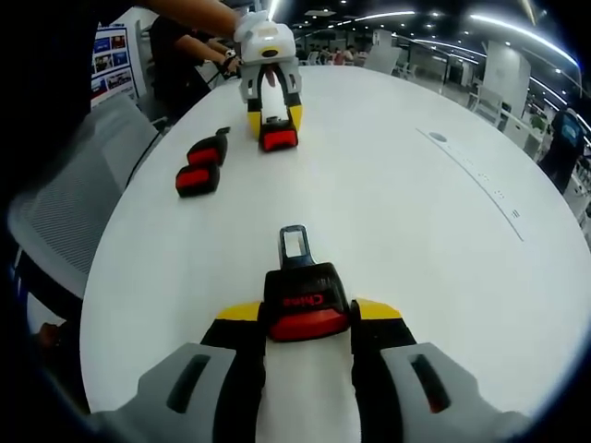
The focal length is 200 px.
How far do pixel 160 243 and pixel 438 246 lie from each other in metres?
0.278

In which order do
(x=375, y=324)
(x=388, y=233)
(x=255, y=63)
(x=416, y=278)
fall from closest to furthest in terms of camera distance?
(x=375, y=324), (x=416, y=278), (x=388, y=233), (x=255, y=63)

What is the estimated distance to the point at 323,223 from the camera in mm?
177

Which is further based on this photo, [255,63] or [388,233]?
[255,63]

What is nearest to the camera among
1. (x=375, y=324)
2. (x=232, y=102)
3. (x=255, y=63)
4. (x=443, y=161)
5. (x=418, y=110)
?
(x=375, y=324)

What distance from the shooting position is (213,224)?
0.592 feet

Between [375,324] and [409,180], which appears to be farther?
[409,180]

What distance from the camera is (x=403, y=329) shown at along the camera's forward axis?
2.68 inches

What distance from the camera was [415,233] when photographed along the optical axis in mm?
163

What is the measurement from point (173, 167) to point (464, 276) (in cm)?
41.8

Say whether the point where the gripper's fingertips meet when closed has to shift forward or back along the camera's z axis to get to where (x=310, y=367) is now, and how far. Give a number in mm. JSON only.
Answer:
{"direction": "back", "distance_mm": 28}

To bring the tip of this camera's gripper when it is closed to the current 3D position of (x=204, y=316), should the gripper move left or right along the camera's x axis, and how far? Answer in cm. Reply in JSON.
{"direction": "left", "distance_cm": 7.6}

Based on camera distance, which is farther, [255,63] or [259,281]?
[255,63]

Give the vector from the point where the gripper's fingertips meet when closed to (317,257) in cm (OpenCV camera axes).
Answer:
(0.9, -3.1, 2.8)

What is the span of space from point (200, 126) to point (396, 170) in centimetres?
44.2

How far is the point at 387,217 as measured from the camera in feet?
0.586

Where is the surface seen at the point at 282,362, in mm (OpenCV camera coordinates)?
(-12, 91, 100)

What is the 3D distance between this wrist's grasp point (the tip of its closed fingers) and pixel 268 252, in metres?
0.057

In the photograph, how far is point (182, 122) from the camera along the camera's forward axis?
0.474 meters

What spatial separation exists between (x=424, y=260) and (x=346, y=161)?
0.159 meters

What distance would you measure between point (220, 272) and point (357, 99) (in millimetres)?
557

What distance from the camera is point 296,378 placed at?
9.2 cm

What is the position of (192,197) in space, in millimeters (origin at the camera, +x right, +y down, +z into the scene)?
(-132, -26, 211)

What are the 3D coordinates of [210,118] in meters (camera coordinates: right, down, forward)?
(-0.249, -0.274, 0.441)

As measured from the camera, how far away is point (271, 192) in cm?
20.9

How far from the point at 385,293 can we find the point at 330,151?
20.3cm

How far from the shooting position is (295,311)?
99mm
